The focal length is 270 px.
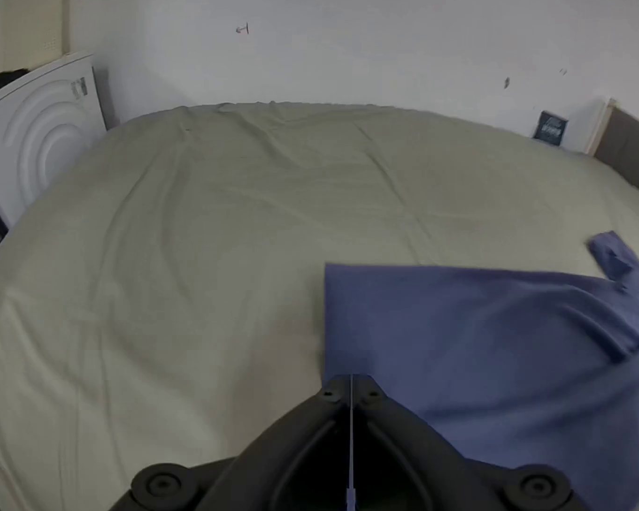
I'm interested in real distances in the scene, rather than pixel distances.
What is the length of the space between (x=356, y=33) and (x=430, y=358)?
943mm

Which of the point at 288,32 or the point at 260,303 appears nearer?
the point at 260,303

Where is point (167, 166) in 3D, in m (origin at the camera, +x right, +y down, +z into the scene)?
(-0.281, -0.162, 0.428)

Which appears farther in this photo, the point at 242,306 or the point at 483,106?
the point at 483,106

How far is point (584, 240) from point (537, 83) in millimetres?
857

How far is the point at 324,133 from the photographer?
21.14 inches

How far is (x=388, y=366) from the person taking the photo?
18.2cm

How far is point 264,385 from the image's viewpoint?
0.604ft

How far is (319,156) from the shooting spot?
17.49 inches

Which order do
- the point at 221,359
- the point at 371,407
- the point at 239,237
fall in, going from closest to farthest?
1. the point at 371,407
2. the point at 221,359
3. the point at 239,237

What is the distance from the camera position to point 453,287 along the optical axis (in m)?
0.231

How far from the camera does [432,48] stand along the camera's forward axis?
0.674m

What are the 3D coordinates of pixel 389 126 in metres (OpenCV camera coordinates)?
(0.168, -0.322, 0.600)

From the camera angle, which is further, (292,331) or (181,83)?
(181,83)

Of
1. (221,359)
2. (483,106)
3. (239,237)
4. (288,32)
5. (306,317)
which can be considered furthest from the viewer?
(483,106)

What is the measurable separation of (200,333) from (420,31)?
101.1 cm

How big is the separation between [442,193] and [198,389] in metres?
0.394

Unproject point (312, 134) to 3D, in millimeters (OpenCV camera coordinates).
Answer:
(-19, -253, 524)

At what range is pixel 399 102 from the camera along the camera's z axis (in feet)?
2.693

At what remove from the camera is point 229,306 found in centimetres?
23.1

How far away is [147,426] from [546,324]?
1.186ft

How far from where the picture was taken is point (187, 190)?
36.6 centimetres

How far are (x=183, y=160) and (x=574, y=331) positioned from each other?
629mm
